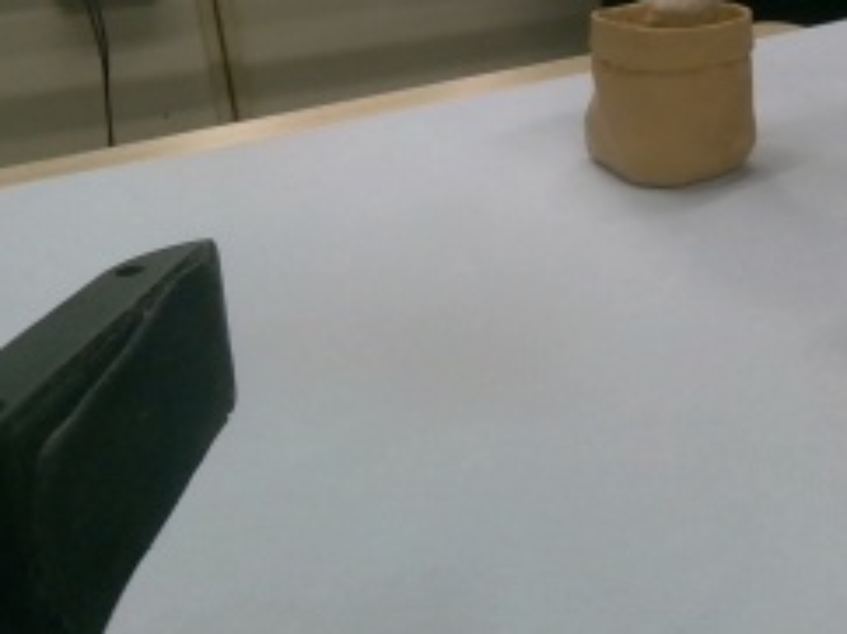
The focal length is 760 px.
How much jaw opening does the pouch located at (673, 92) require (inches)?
3.0 inches
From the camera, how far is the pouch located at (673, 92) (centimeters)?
34.4 centimeters
